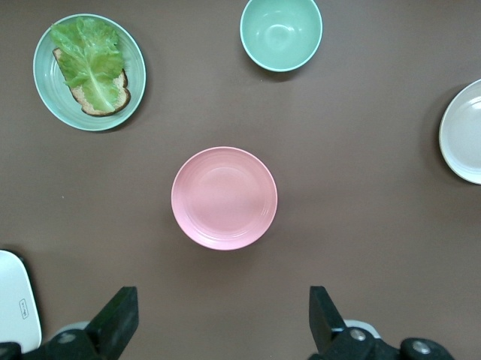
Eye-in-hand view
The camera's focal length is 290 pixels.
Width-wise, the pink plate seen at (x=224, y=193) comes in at 19.7 cm.
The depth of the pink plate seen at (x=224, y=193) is 56.5 cm.
